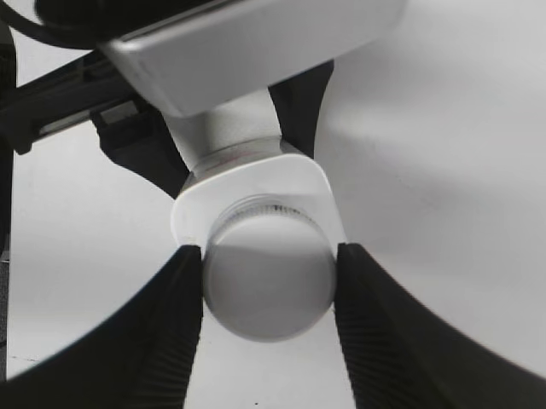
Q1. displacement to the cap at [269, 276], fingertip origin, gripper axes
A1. 0.1 cm left, 0.2 cm up and 0.3 cm back.

